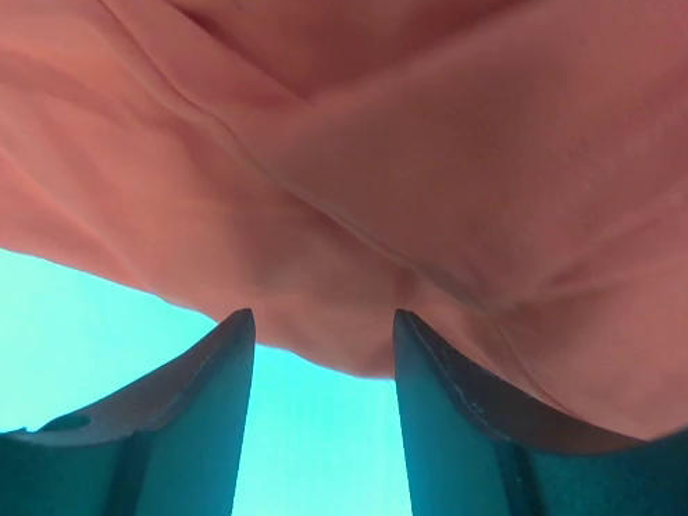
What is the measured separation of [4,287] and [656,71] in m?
0.254

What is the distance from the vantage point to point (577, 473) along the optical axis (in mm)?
44

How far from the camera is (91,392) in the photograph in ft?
0.833

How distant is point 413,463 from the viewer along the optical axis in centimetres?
11.8

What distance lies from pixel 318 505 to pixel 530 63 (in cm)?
22.3

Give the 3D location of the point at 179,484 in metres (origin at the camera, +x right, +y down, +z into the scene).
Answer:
(-0.023, 0.032, 0.076)

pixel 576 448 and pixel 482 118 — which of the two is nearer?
pixel 576 448

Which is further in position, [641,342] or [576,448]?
[641,342]

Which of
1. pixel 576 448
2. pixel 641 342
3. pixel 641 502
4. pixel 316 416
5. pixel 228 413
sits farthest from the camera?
pixel 316 416

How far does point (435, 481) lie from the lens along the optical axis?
0.311ft

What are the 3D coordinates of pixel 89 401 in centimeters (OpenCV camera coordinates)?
(-12.4, 7.0, 25.7)

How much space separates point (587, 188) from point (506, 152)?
23 millimetres

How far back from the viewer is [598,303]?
155 mm

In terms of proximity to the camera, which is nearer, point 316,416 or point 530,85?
point 530,85

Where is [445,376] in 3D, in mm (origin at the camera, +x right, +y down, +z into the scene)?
(18, 21, 98)

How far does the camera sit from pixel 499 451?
0.061 meters

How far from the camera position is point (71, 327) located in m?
0.237

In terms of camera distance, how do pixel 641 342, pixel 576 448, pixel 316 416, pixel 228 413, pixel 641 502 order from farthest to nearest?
pixel 316 416 → pixel 641 342 → pixel 228 413 → pixel 576 448 → pixel 641 502

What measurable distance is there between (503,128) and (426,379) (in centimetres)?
7.1

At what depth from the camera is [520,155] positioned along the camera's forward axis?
14.2cm

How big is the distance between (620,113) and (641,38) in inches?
0.68

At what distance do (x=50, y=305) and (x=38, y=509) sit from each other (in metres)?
0.215

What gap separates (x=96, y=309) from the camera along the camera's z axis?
230mm
